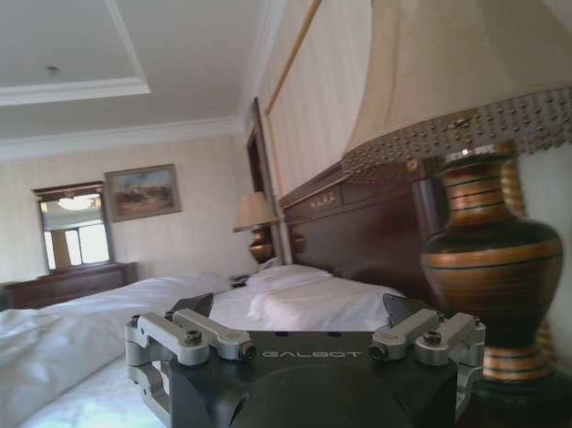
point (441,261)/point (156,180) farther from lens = point (156,180)
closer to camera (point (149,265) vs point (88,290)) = point (88,290)
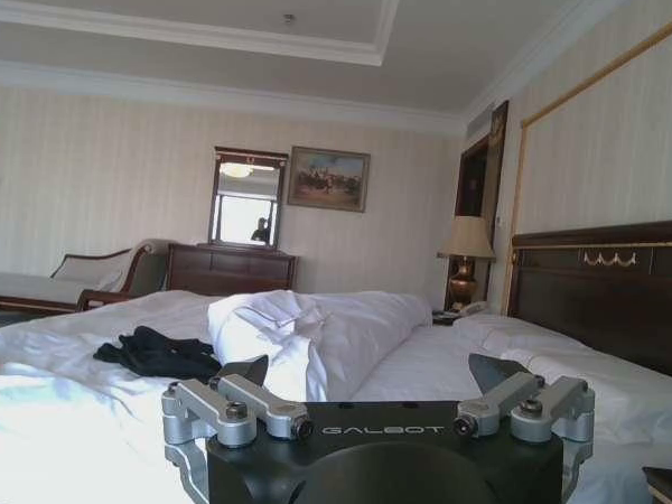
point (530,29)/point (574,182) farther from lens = point (530,29)
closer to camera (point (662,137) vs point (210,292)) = point (662,137)
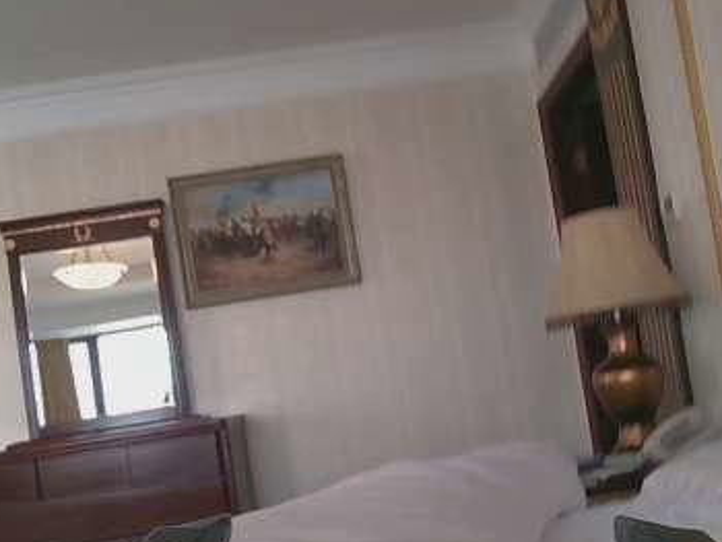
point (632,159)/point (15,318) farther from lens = point (15,318)
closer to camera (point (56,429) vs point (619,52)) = point (619,52)
